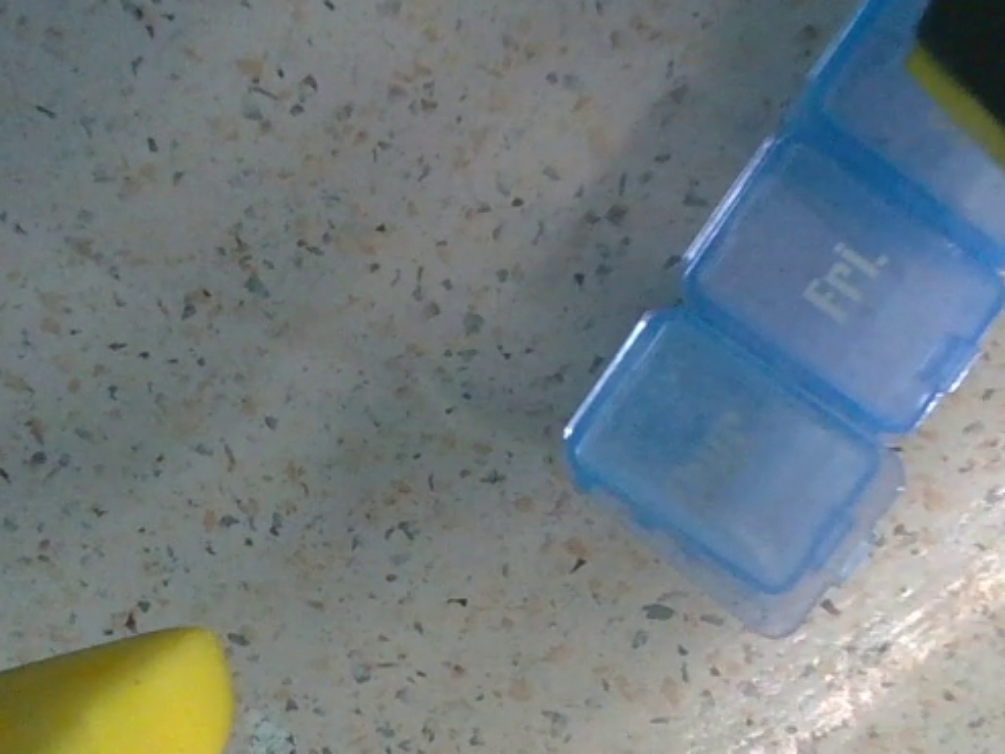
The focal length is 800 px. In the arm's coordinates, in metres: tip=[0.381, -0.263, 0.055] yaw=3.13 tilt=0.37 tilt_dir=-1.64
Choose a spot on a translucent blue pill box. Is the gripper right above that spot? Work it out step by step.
Translucent blue pill box: at (760, 493)
Going straight down, the gripper lands at: (615, 561)
Offset right in the picture ≈ 0.020 m
Offset up in the picture ≈ 0.017 m
Picture right, in the arm's axes = (cos(yaw), sin(yaw)) = (cos(3.13), sin(3.13)) = (-1.000, 0.012)
Picture up, in the arm's axes = (-sin(yaw), cos(yaw)) = (-0.012, -1.000)
Move = offset right · picture right + offset up · picture up = 0.020 · (-1.000, 0.012) + 0.017 · (-0.012, -1.000) = (-0.020, -0.017) m
Goal = tip + move = (0.381, -0.263) + (-0.020, -0.017) = (0.361, -0.280) m
Length of the move = √((-0.020)² + (-0.017)²) = 0.026 m
Lined up (within 0.02 m)? 0.026 ≥ 0.02, so no
